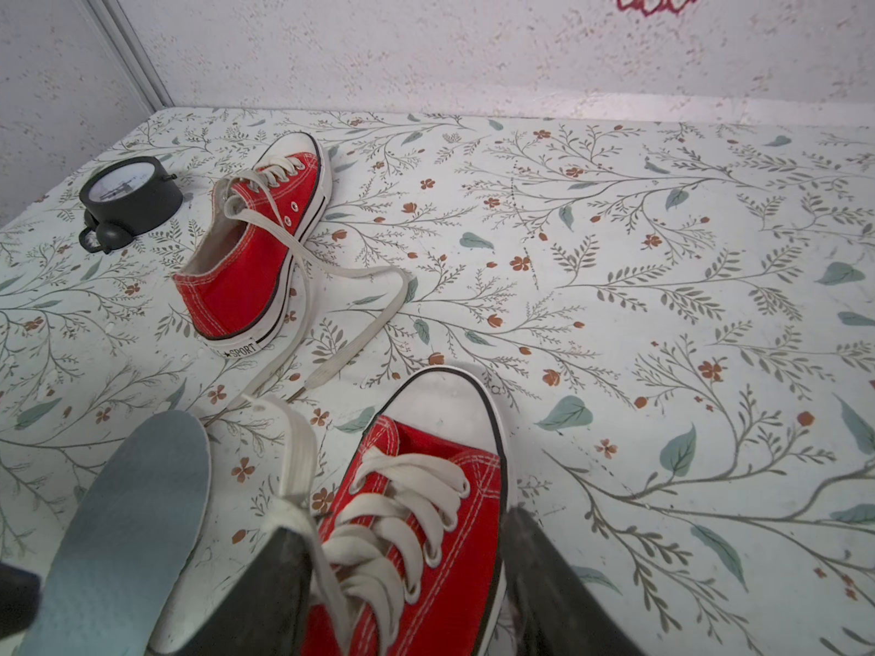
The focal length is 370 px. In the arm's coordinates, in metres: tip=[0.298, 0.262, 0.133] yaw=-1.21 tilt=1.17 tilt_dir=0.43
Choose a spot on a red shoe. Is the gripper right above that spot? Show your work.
Red shoe: pixel (407, 593)
Where the gripper would land: (440, 577)
Gap right in the image ≈ -0.012 m
Gap up in the image ≈ -0.005 m
Image right, in the arm's axes = (cos(yaw), sin(yaw)) = (cos(-1.21), sin(-1.21)) = (0.353, -0.936)
Image up, in the arm's axes = (-sin(yaw), cos(yaw)) = (0.936, 0.353)
Move = gap right · image right + gap up · image up = -0.012 · (0.353, -0.936) + (-0.005) · (0.936, 0.353) = (-0.009, 0.009) m
Goal = tip + move = (0.298, 0.262) + (-0.009, 0.009) = (0.289, 0.271) m
Distance to move = √((-0.009)² + 0.009²) = 0.013 m
Lined up (within 0.02 m)? 0.013 < 0.02, so yes
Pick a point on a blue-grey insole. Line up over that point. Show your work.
Blue-grey insole: pixel (130, 538)
Where the gripper would land: (440, 577)
Gap right in the image ≈ -0.180 m
Gap up in the image ≈ 0.024 m
Image right, in the arm's axes = (cos(yaw), sin(yaw)) = (cos(-1.21), sin(-1.21)) = (0.353, -0.936)
Image up, in the arm's axes = (-sin(yaw), cos(yaw)) = (0.936, 0.353)
Move = gap right · image right + gap up · image up = -0.180 · (0.353, -0.936) + 0.024 · (0.936, 0.353) = (-0.041, 0.177) m
Goal = tip + move = (0.298, 0.262) + (-0.041, 0.177) = (0.257, 0.439) m
Distance to move = √((-0.041)² + 0.177²) = 0.182 m
Lined up already (within 0.02 m)? 0.182 ≥ 0.02, so no
